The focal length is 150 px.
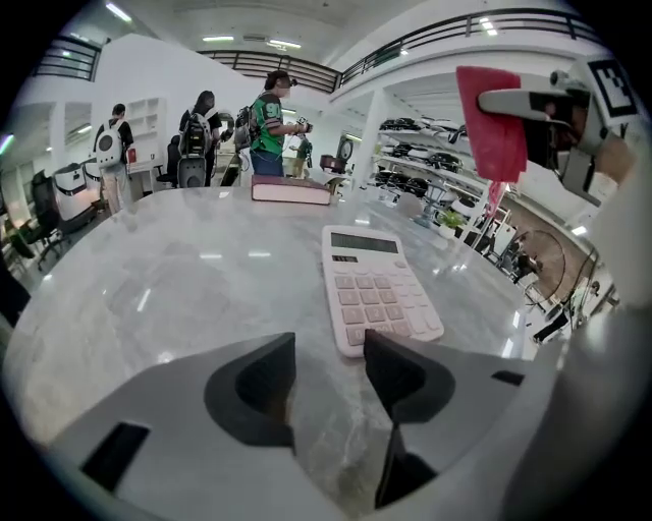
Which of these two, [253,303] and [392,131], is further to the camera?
[392,131]

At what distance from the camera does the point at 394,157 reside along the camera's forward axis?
1.810 metres

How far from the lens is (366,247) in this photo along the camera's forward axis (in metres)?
0.187

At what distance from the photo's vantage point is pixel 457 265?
31.1 centimetres

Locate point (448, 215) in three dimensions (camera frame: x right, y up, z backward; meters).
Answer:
(0.438, 0.161, -0.466)

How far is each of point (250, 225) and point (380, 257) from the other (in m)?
0.210

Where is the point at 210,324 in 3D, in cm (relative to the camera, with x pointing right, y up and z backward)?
(-9.3, -5.1, -9.7)

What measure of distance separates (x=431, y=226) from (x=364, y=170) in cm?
218.4

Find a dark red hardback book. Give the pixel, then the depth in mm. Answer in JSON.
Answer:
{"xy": [291, 189], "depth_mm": 367}

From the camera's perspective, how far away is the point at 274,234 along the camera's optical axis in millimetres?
230

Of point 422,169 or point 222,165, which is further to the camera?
point 222,165

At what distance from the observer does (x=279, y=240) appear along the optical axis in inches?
8.62

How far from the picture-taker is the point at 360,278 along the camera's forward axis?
0.152m

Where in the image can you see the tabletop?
(183, 274)

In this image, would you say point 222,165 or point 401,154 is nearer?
point 401,154

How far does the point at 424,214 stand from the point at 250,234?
2.049 feet

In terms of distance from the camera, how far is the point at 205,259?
0.488 ft

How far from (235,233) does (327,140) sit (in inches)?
228.41

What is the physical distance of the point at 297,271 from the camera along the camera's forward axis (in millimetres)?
173
